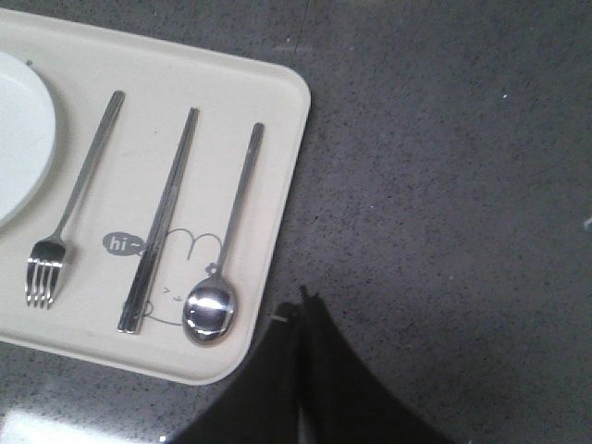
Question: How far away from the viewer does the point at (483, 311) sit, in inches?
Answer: 13.4 inches

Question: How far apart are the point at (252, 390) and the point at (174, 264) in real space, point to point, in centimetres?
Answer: 28.0 centimetres

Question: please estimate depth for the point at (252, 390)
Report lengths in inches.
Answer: 3.0 inches

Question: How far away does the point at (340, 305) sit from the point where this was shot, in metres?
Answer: 0.337 metres

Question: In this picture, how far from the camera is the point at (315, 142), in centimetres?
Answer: 38.7 centimetres

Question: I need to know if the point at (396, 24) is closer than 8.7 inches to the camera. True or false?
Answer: False

